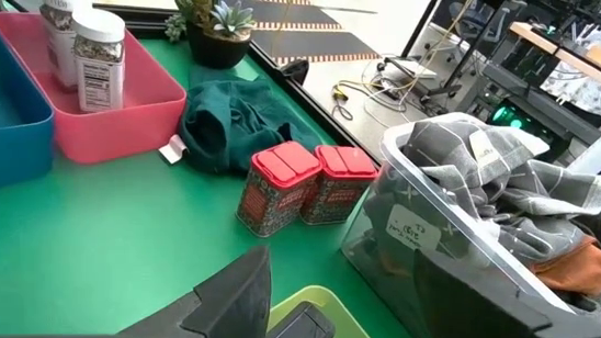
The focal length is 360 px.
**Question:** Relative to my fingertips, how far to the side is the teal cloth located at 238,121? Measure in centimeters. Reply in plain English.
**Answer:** The left-right offset of the teal cloth located at 238,121 with respect to the end effector is 10.4cm to the left.

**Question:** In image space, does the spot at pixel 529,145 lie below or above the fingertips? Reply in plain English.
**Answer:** The spot at pixel 529,145 appears above the fingertips in the photo.

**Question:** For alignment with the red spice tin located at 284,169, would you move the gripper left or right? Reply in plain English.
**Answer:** To bring the tool in line with the red spice tin located at 284,169, nudge it left.

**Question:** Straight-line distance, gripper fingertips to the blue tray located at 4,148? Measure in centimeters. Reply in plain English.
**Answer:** The straight-line distance between the gripper tips and the blue tray located at 4,148 is 32.0cm.

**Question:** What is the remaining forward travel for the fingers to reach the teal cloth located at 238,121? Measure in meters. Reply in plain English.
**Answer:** Along the tool axis, the teal cloth located at 238,121 sits beyond the tool tip by 0.354m.

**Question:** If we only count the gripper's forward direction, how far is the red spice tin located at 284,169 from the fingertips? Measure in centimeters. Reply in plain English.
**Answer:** In the pointing direction, the distance still to close between the jaws and the red spice tin located at 284,169 is 22.9cm.

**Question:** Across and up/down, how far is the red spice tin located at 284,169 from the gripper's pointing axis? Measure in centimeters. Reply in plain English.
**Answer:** To center the red spice tin located at 284,169 on the tool axis, the gripper moves 3.8cm to the left and 3.7cm down.

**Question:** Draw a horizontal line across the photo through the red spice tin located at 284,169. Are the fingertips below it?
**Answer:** Yes.

